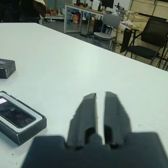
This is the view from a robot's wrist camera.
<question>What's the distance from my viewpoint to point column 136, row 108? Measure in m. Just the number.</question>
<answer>0.312</answer>
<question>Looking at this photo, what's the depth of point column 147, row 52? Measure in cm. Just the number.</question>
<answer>211.6</answer>
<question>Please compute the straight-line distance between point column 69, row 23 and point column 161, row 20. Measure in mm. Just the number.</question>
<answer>2447</answer>
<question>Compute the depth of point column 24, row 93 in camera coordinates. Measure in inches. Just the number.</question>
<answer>12.2</answer>
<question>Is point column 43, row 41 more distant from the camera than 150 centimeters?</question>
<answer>No.</answer>
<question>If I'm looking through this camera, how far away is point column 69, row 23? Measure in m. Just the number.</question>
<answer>4.110</answer>
